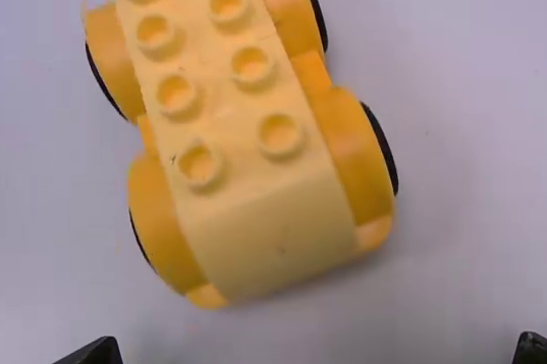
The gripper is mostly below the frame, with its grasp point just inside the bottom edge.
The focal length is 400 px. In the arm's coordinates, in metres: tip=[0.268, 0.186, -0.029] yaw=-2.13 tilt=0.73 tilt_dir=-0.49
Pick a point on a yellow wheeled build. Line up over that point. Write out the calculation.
Yellow wheeled build: at (264, 180)
Spot straight below the gripper: (321, 354)
Offset right in the image ≈ -0.008 m
Offset up in the image ≈ 0.034 m
Image right, in the arm's axes = (cos(yaw), sin(yaw)) = (cos(-2.13), sin(-2.13)) = (-0.531, -0.848)
Image up, in the arm's axes = (-sin(yaw), cos(yaw)) = (0.848, -0.531)
Move = offset right × image right + offset up × image up = -0.008 × (-0.531, -0.848) + 0.034 × (0.848, -0.531) = (0.033, -0.011) m
Goal = tip + move = (0.268, 0.186) + (0.033, -0.011) = (0.301, 0.175) m
Length of the move = √(0.033² + (-0.011)²) = 0.035 m
Lined up before the move (within 0.02 m)? 0.035 ≥ 0.02, so no
